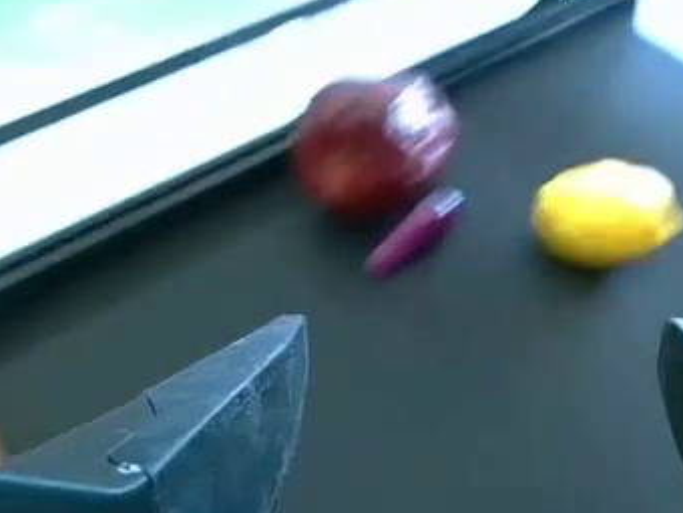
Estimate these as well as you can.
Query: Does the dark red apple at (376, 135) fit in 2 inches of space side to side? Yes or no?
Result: No.
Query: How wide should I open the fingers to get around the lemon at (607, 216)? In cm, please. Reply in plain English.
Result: A gripper closing on the lemon at (607, 216) needs an opening of about 7.5 centimeters.
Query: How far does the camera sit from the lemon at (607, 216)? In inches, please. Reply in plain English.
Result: The lemon at (607, 216) has a depth from the camera of 13.1 inches.
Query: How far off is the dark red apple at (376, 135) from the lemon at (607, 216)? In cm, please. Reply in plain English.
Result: Measured in 3D, the distance from the lemon at (607, 216) to the dark red apple at (376, 135) is 12.4 centimeters.
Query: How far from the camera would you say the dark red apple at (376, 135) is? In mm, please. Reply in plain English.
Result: From the viewpoint of this photo, the dark red apple at (376, 135) is 326 millimeters away.
